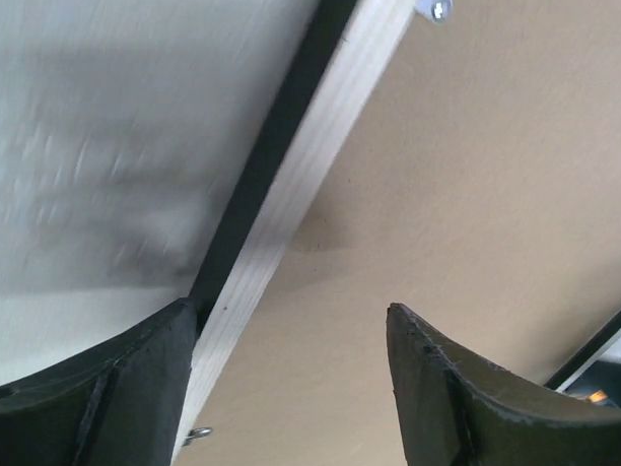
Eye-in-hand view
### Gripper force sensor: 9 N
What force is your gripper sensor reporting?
My gripper force sensor reports 9 N.

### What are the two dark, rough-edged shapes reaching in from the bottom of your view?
Your gripper's fingers

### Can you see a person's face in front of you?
No, there is no face in view.

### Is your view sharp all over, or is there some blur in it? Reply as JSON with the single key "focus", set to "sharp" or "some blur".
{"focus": "some blur"}

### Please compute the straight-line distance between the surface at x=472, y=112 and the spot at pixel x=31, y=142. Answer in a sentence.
The distance is about 13.6 centimeters.

